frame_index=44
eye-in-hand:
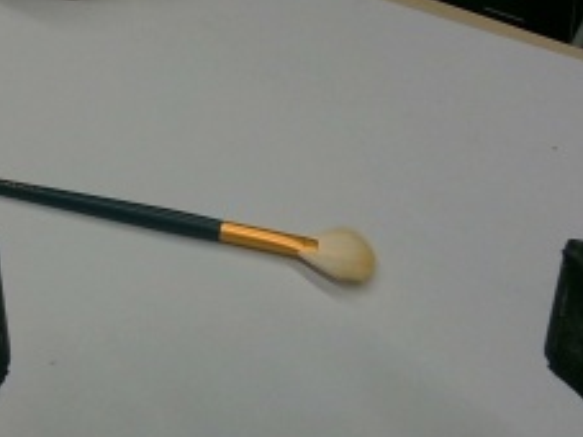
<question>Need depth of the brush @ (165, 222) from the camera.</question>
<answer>20.1 cm.</answer>
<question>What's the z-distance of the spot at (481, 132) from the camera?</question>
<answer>29.2 cm.</answer>
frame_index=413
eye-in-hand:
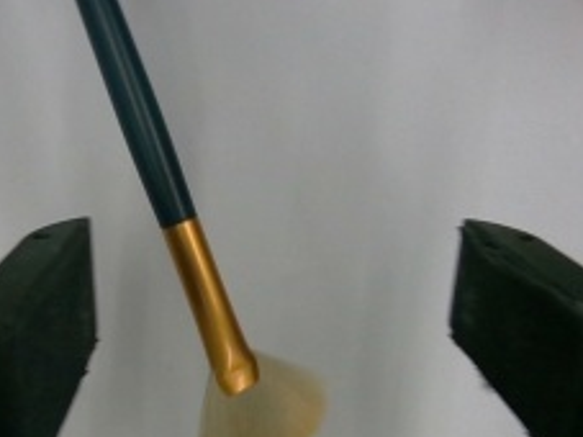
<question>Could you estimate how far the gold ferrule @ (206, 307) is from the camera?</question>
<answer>10.2 cm.</answer>
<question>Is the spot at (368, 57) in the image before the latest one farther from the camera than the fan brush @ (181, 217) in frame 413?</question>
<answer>Yes.</answer>
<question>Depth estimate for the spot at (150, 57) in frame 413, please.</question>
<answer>15.0 cm.</answer>
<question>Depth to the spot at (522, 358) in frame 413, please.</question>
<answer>8.4 cm.</answer>
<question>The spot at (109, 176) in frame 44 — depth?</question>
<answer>22.4 cm.</answer>
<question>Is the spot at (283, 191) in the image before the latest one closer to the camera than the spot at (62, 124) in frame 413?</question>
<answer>No.</answer>
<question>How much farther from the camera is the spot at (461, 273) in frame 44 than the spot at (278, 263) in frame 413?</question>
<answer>4.0 cm.</answer>
